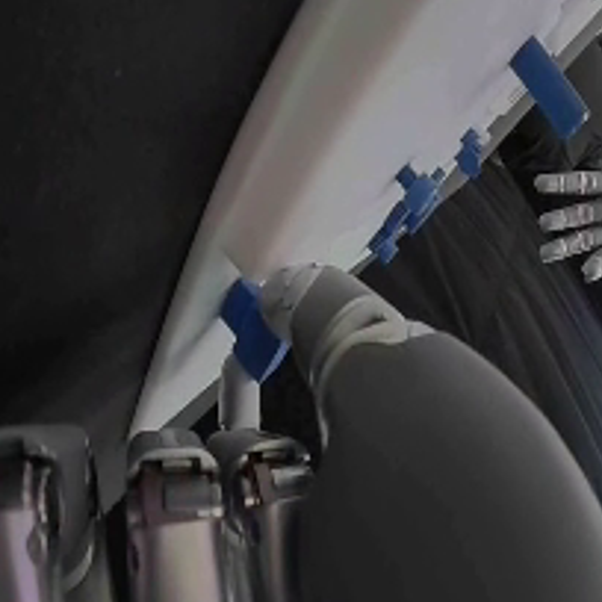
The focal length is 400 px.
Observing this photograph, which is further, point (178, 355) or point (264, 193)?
point (178, 355)

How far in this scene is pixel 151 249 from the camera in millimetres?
99

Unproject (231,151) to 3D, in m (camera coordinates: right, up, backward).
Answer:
(-0.017, 0.029, -0.095)

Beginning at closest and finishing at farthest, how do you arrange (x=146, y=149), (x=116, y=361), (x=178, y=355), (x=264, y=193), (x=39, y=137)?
(x=39, y=137) < (x=146, y=149) < (x=264, y=193) < (x=116, y=361) < (x=178, y=355)

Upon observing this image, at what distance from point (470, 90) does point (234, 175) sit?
0.313 ft

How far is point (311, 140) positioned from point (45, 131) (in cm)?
5.2

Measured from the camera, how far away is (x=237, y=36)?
7.2 cm

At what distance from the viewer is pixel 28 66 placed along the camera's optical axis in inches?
1.71

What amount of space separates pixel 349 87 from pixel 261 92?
0.021m

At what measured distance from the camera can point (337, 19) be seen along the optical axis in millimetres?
73

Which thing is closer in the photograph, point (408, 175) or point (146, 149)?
point (146, 149)

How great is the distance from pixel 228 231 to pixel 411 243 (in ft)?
3.663

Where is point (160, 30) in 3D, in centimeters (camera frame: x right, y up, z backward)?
(-2.2, 3.5, -5.8)

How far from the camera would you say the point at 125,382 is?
0.136 meters

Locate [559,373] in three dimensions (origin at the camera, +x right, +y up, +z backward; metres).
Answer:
(1.136, -0.221, -1.512)

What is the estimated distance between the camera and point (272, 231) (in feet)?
0.324

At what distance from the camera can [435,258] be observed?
1205mm

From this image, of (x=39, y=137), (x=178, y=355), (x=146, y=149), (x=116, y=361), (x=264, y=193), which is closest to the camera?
(x=39, y=137)

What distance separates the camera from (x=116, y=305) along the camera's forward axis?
101 millimetres

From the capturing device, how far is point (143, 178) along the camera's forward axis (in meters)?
0.079

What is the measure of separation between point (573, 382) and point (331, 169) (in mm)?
2018

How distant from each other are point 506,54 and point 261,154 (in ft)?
0.355

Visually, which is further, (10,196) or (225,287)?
(225,287)
